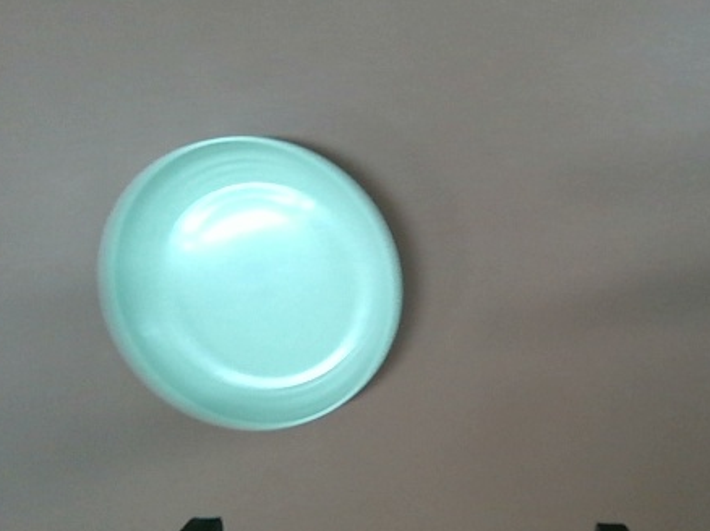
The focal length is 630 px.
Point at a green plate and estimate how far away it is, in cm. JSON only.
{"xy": [252, 269], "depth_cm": 44.3}
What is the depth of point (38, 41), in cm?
41.5
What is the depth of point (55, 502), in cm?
49.2
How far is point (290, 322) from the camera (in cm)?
45.1
